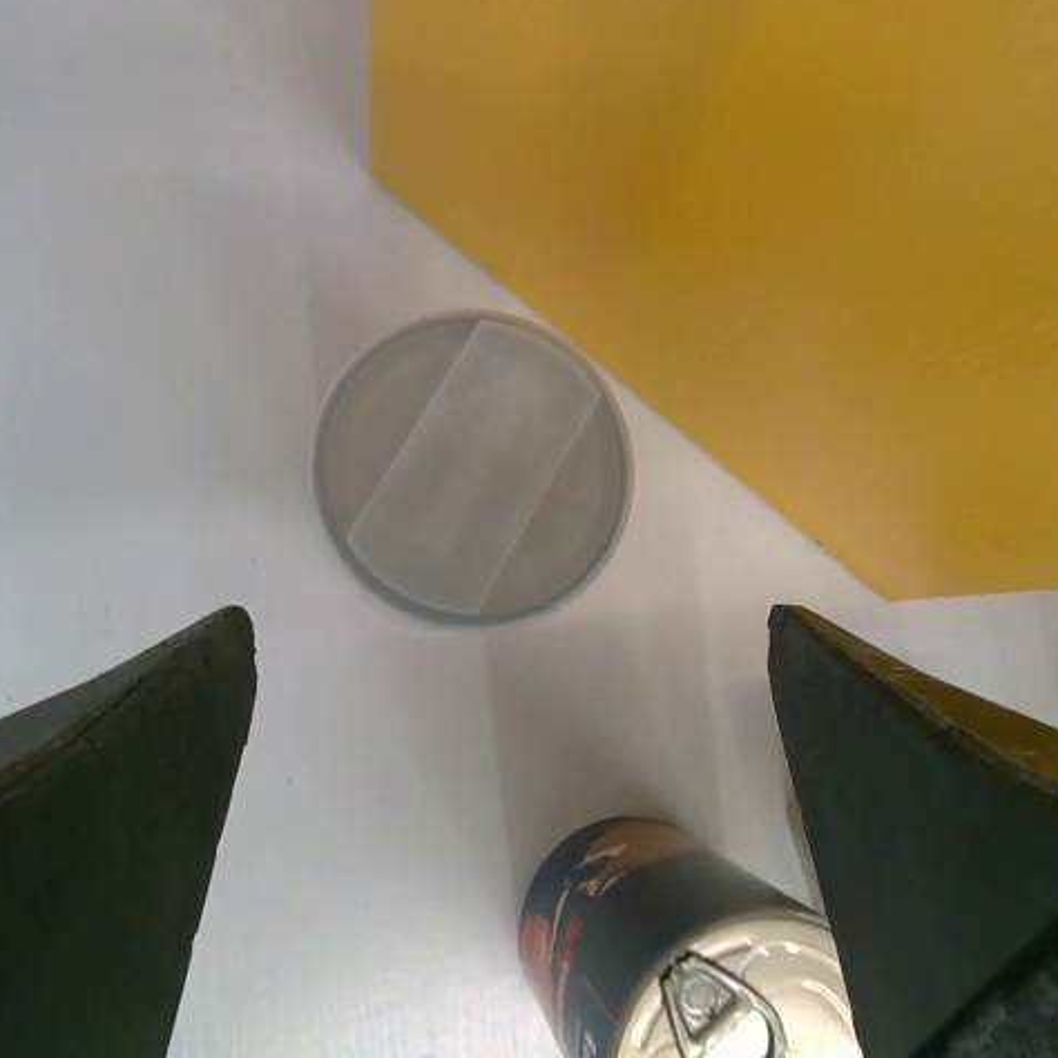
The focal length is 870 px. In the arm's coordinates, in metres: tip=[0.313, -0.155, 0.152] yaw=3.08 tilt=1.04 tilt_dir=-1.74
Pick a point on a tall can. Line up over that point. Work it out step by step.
Tall can: at (661, 951)
Spot straight below the gripper: (490, 636)
Gap right in the image: about 0.040 m
Gap up in the image: about -0.068 m
Image right, in the arm's axes = (cos(yaw), sin(yaw)) = (cos(3.08), sin(3.08)) = (-0.998, 0.062)
Image up, in the arm's axes = (-sin(yaw), cos(yaw)) = (-0.062, -0.998)
Move = gap right * image right + gap up * image up = 0.040 * (-0.998, 0.062) + (-0.068) * (-0.062, -0.998) = (-0.036, 0.070) m
New position = tip + move = (0.313, -0.155) + (-0.036, 0.070) = (0.277, -0.085) m
Length of the move = sqrt((-0.036)^2 + 0.070^2) = 0.079 m
Lined up before moving (within 0.02 m)? 0.079 >= 0.02, so no
